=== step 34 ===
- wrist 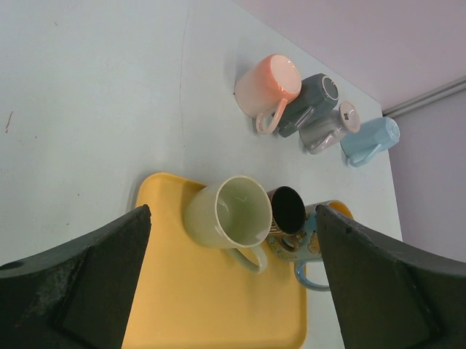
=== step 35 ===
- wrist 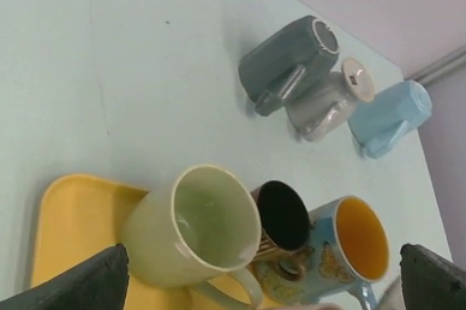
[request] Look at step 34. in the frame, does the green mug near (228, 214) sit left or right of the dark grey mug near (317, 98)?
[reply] Left
